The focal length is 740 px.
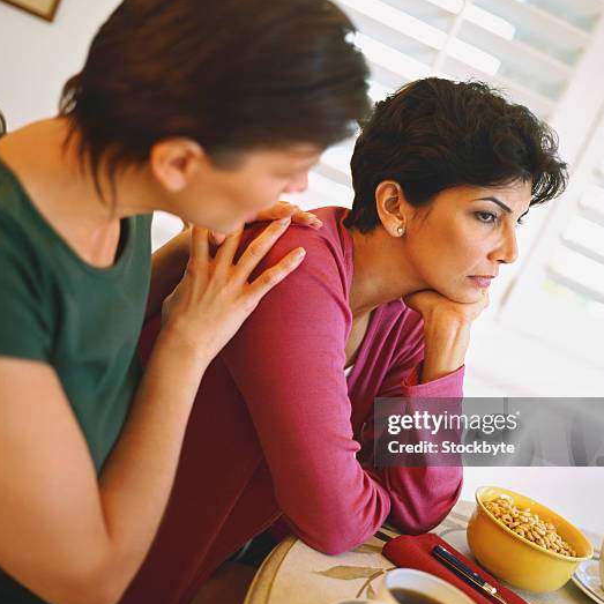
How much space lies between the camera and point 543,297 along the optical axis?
2153mm

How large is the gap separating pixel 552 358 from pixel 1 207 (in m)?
1.87

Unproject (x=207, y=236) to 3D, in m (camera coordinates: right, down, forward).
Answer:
(-0.13, -0.09, 1.02)

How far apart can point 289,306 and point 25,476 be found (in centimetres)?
50

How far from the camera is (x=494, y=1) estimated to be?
2041mm

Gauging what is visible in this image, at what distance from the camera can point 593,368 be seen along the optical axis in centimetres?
216

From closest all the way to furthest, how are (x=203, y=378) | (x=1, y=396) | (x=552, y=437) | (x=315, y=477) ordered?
(x=1, y=396), (x=315, y=477), (x=203, y=378), (x=552, y=437)

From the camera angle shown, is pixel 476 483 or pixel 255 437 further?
pixel 476 483

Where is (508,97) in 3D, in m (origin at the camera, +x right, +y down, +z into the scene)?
(0.58, -0.58, 2.08)

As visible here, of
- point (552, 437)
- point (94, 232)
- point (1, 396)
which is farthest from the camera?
point (552, 437)

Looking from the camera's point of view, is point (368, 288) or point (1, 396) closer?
point (1, 396)

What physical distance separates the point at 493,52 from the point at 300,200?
677mm

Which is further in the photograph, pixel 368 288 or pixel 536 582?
pixel 368 288

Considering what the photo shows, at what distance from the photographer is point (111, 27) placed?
2.19 ft

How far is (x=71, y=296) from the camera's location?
640mm

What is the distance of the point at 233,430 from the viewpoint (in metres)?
1.10

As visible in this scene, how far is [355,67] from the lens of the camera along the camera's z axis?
0.68 m

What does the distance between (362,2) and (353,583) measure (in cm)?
165

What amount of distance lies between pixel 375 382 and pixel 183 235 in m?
0.43

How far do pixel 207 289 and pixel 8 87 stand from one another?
141cm

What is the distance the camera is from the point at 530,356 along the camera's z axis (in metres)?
2.17

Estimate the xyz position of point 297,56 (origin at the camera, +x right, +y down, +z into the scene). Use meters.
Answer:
(0.00, -0.21, 0.63)

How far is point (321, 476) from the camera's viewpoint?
0.96 metres
